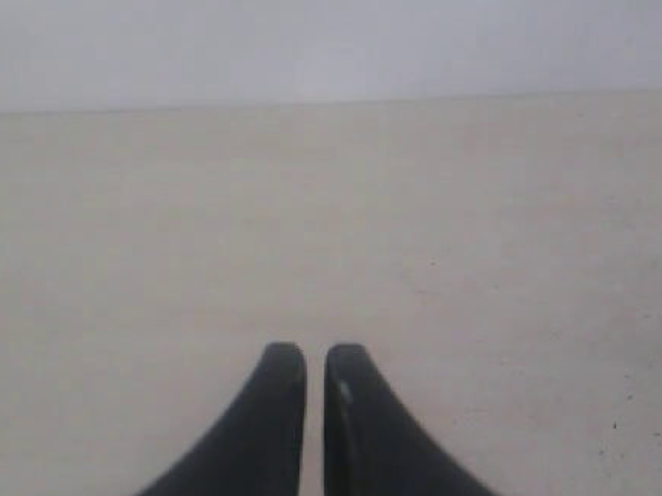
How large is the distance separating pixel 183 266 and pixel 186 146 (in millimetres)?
179

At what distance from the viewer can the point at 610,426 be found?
1.146 ft

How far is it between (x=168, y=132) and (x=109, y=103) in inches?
3.21

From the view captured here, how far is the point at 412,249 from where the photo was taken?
0.481 m

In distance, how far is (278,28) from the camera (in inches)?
25.41

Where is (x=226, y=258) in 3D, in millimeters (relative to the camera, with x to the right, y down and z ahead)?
(-67, 7, 483)

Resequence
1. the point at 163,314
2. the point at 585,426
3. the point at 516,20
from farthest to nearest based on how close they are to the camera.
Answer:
the point at 516,20 > the point at 163,314 > the point at 585,426

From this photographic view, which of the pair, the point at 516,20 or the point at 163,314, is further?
the point at 516,20

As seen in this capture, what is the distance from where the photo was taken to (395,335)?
410 millimetres

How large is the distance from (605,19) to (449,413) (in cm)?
42.2

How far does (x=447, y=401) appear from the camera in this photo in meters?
0.368

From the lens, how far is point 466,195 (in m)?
0.534

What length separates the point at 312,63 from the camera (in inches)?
26.16

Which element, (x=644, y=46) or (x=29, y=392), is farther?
(x=644, y=46)

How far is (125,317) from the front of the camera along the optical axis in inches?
17.19

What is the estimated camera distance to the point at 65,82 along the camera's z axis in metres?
0.679

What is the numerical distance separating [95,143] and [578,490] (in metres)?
0.479

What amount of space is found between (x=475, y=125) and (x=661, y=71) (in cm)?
17.7

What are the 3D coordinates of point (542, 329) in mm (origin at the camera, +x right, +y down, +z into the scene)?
(113, 43, 408)

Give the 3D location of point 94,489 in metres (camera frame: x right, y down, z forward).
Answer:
(-0.104, 0.105, 0.336)

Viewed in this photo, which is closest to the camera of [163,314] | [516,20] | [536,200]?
[163,314]

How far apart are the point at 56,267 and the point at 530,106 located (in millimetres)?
413

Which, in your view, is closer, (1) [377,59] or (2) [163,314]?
(2) [163,314]
